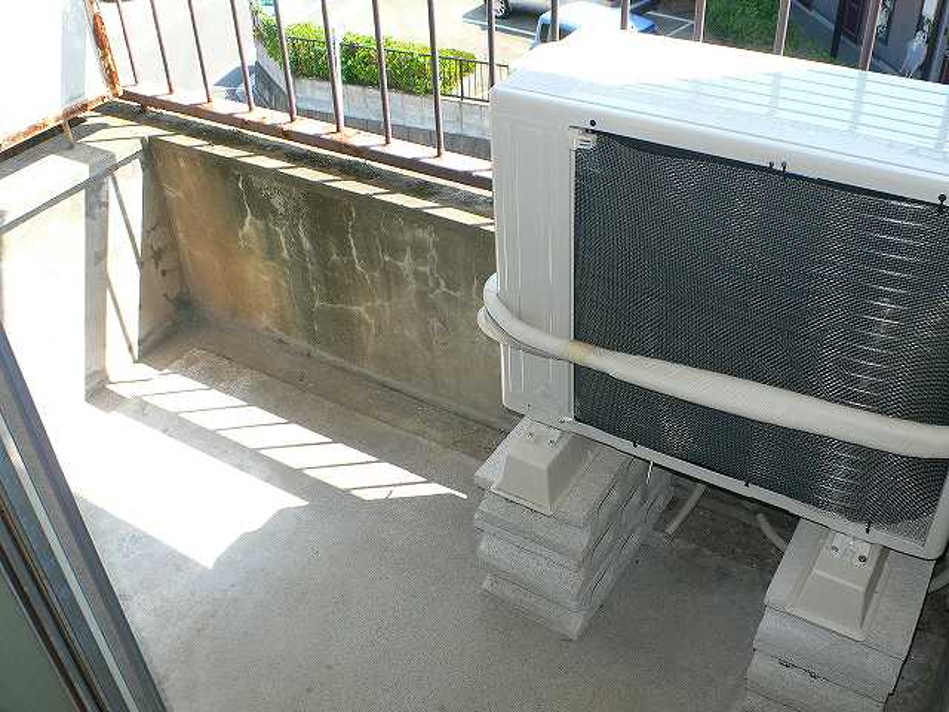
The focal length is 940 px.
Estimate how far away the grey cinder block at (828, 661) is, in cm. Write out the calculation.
Endpoints: (757, 627), (896, 684)
Actual span: about 34.1 cm
Span in the image = sqrt((896 - 757)^2 + (684 - 627)^2) = 150 px
Depth = focal length * actual span / span in the image = 940 * 34.1 / 150 = 213.7 cm
